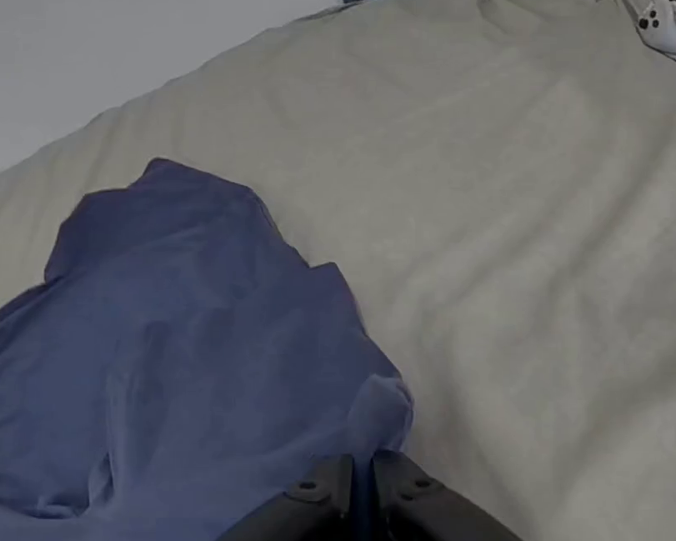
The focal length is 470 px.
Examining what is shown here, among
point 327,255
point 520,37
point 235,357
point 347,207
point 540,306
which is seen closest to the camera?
point 540,306

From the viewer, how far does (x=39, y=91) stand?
99.0cm

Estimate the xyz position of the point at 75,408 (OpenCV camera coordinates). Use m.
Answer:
(-0.191, 0.101, 0.303)

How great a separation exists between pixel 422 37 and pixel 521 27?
15.2cm

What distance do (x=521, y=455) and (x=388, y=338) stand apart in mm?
109

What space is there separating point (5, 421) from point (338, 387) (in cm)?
27.7

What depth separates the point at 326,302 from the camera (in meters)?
0.308

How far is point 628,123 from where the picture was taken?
14.42 inches

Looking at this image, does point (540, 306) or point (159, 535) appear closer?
point (159, 535)

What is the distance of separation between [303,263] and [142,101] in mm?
794

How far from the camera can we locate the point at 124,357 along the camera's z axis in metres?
0.315

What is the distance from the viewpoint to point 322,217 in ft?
1.303

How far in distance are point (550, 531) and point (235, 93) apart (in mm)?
725

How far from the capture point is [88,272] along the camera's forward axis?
406mm

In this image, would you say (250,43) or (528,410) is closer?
(528,410)

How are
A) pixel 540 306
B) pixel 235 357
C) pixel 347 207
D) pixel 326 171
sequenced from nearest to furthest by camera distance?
1. pixel 540 306
2. pixel 235 357
3. pixel 347 207
4. pixel 326 171

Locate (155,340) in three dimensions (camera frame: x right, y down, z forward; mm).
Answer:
(-127, 49, 313)

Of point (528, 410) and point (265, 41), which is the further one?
point (265, 41)

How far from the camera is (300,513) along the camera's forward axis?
0.081 meters

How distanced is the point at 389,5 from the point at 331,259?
0.772m

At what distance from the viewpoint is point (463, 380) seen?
249 mm

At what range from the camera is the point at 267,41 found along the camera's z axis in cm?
96.4

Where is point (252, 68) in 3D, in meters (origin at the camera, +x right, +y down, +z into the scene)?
(-0.162, -0.369, 0.814)
